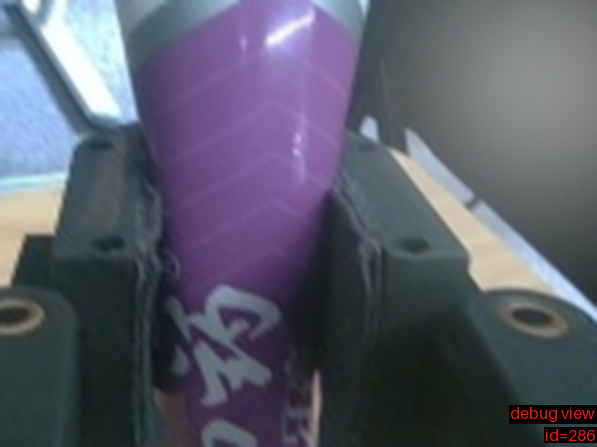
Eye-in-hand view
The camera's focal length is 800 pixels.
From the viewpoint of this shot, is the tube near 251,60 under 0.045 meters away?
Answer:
No.
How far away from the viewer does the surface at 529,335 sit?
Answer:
0.073 meters.
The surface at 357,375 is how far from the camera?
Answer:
0.079 meters.
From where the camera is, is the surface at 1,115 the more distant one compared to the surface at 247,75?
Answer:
Yes.
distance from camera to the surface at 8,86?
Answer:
1.555 meters.
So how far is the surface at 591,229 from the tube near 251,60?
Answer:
1.435 meters.
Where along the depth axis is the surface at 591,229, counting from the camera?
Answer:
1.428 meters.
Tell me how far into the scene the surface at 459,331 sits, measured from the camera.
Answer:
0.075 meters.
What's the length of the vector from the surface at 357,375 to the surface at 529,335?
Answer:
0.016 meters.
